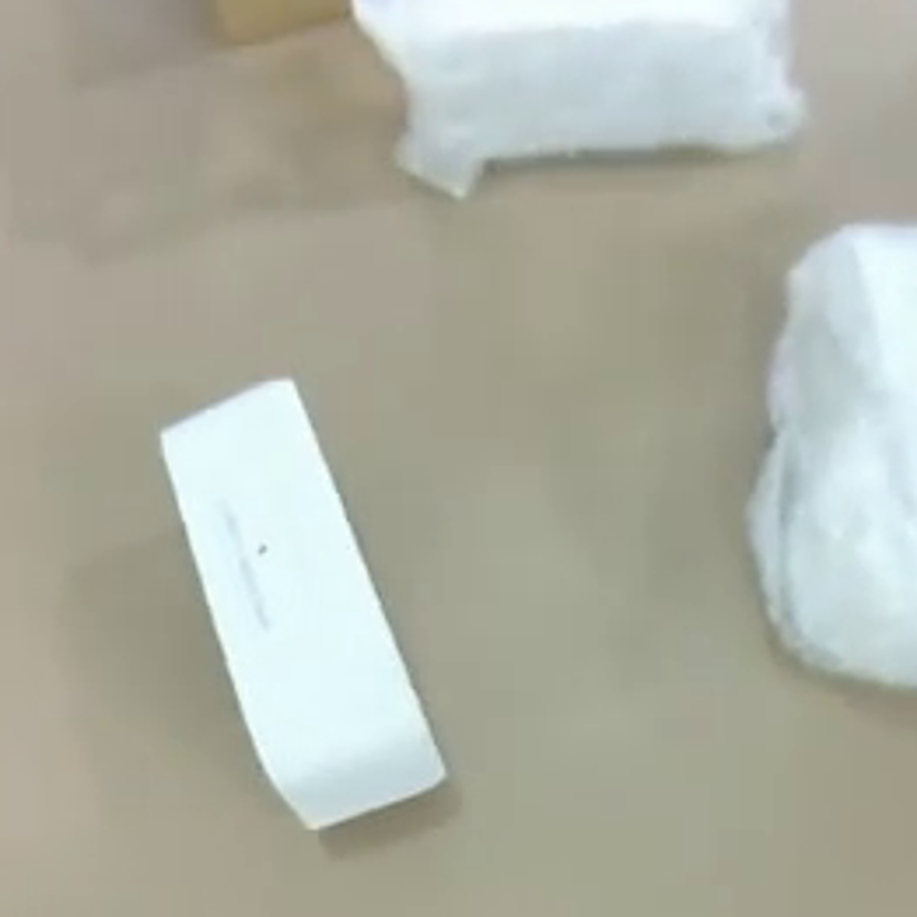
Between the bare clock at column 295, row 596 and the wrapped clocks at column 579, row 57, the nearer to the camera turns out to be the bare clock.
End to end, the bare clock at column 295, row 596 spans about 13.8 centimetres.
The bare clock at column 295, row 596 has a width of 4.7 centimetres.
